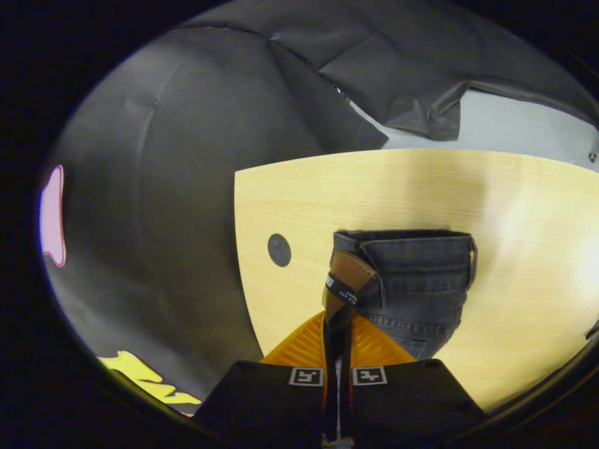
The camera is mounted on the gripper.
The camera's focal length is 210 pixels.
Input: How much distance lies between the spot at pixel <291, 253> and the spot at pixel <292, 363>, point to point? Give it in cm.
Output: Close to 23 cm.
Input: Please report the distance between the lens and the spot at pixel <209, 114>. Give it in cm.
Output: About 31 cm from the camera.
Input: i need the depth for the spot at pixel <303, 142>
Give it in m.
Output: 0.49 m, roughly.
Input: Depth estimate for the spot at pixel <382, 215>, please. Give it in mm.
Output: It's roughly 196 mm from the lens.
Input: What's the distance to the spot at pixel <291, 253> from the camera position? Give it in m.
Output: 0.30 m from the camera.
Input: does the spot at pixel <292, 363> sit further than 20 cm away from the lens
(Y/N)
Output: N.
